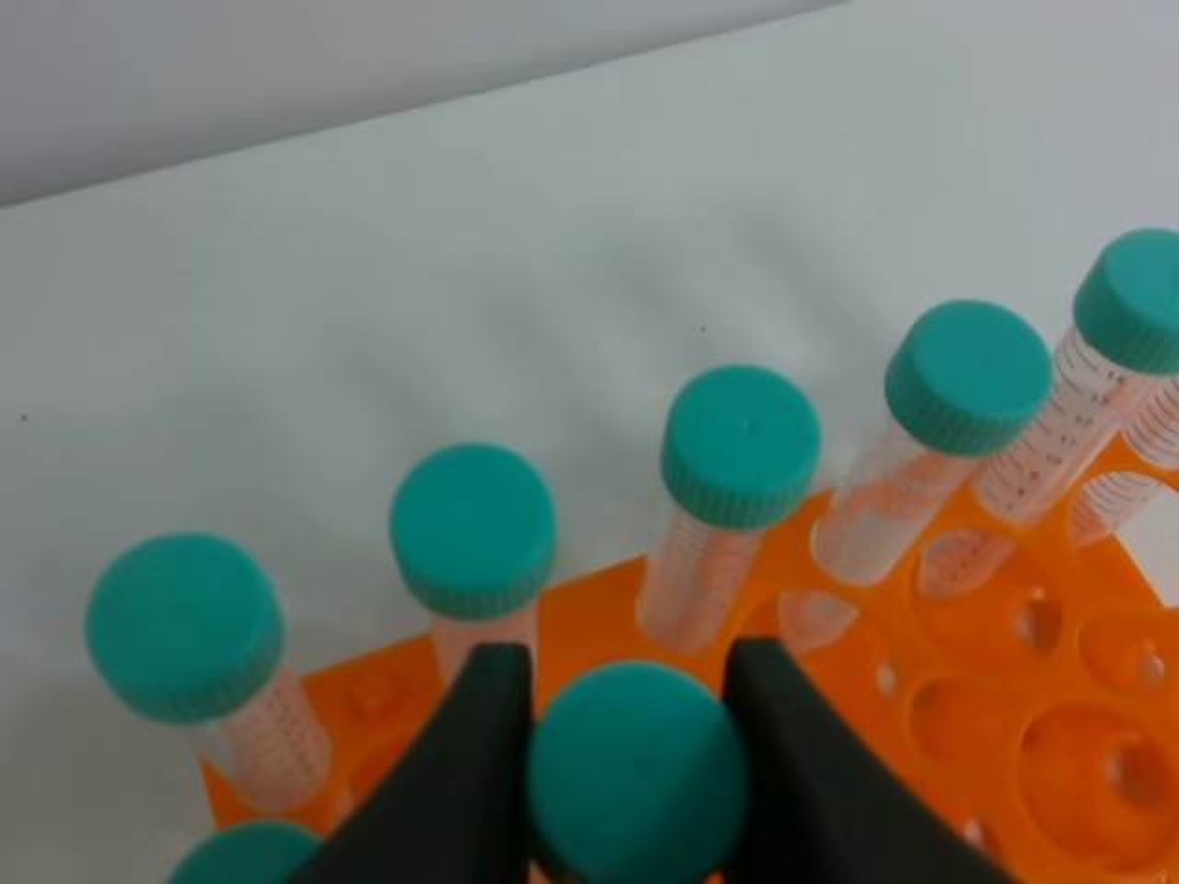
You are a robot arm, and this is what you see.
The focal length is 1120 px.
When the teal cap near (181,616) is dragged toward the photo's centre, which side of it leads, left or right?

Right.

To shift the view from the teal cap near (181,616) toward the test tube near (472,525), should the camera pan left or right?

Right.

